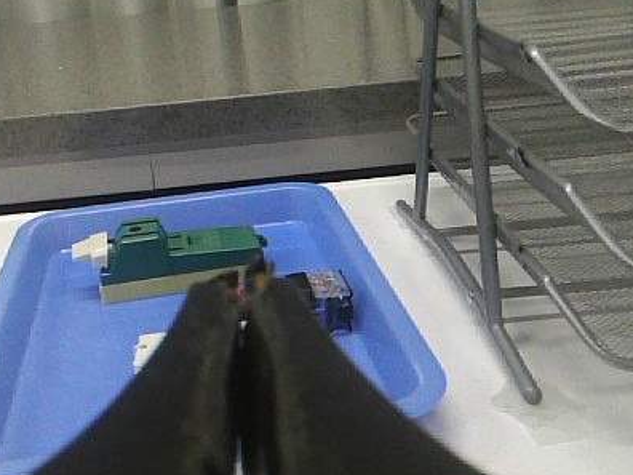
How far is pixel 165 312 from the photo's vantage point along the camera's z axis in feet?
1.803

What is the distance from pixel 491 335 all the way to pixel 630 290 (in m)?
0.115

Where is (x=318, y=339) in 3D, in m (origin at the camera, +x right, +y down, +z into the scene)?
(0.000, 0.012, 0.099)

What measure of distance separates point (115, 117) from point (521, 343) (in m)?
0.411

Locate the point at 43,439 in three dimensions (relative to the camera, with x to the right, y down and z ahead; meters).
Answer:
(-0.149, 0.110, 0.433)

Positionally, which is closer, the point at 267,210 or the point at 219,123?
the point at 267,210

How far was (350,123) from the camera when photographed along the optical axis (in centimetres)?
75.1

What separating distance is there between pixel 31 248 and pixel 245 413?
0.542 m

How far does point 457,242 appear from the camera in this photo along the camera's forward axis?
61.9 centimetres

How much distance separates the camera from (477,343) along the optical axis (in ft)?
1.675

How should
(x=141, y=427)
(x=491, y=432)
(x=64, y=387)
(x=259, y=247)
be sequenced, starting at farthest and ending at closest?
1. (x=259, y=247)
2. (x=64, y=387)
3. (x=491, y=432)
4. (x=141, y=427)

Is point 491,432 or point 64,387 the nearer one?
point 491,432

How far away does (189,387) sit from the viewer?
8.8 cm

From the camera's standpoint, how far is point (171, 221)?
662 mm

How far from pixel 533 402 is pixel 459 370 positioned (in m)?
0.051

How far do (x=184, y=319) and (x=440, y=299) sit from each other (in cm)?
46.5

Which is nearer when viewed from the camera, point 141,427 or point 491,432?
point 141,427

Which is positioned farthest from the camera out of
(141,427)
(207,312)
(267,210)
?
(267,210)

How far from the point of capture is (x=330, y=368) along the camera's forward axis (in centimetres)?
9.2

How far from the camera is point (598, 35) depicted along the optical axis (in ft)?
1.848

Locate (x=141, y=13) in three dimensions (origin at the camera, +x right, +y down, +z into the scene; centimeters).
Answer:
(-29.1, -37.2, 126.0)

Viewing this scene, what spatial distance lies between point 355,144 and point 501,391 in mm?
351

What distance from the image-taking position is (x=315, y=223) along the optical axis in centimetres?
64.6
